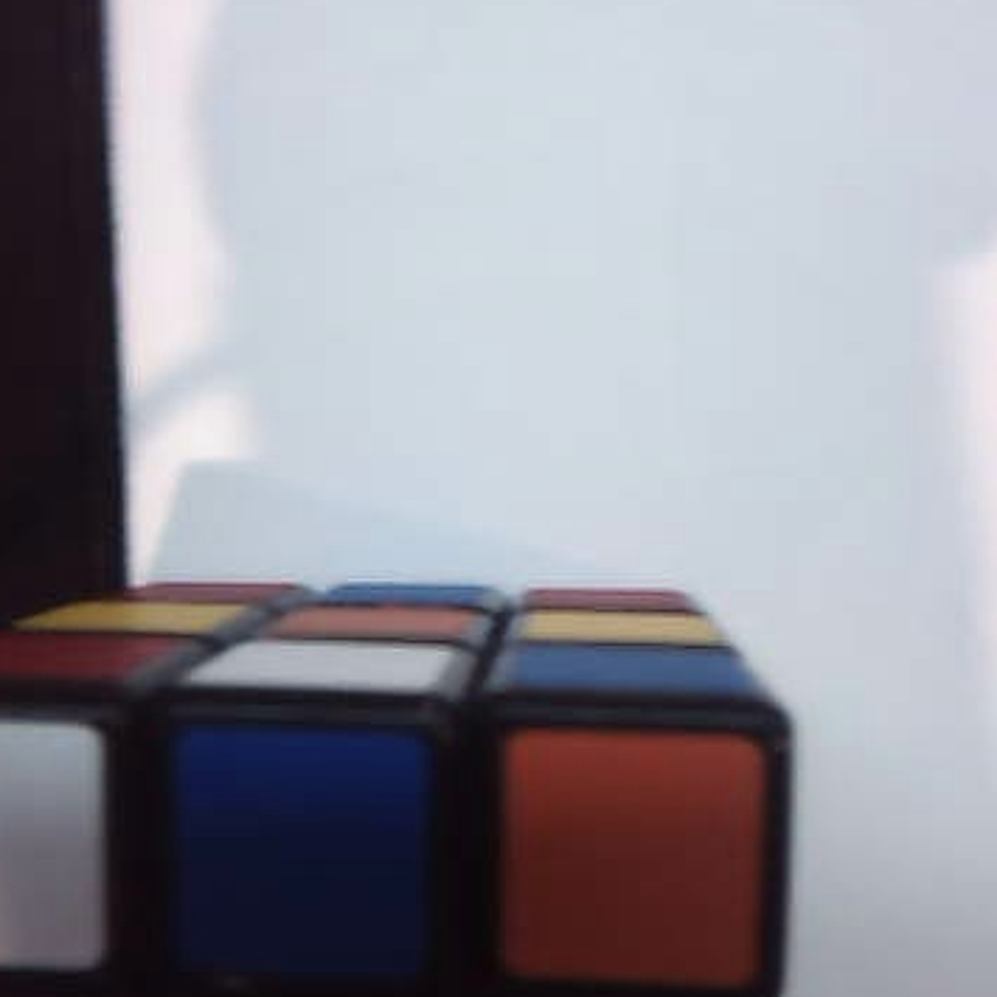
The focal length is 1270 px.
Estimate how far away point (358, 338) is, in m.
0.13
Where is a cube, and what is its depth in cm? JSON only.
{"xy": [315, 787], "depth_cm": 7.4}
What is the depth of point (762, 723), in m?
0.07
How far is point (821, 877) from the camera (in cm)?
13.5
